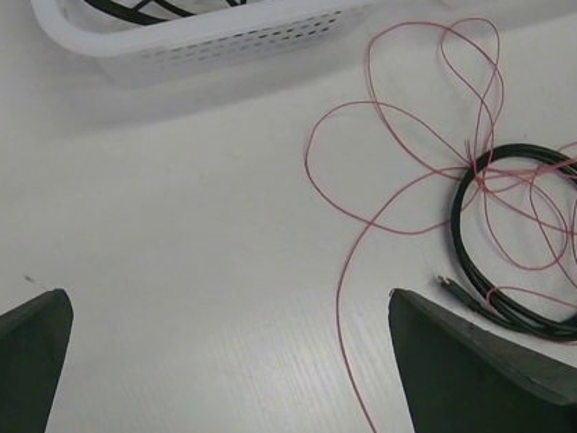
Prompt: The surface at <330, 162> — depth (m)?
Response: ~0.402 m

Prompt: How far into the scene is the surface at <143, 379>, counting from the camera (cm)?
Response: ~33.1 cm

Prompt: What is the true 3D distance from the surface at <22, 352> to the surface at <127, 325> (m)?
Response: ~0.236 m

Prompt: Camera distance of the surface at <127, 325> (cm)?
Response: ~34.0 cm

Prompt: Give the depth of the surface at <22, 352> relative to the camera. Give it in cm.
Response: ~11.2 cm

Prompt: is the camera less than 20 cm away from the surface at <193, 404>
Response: no

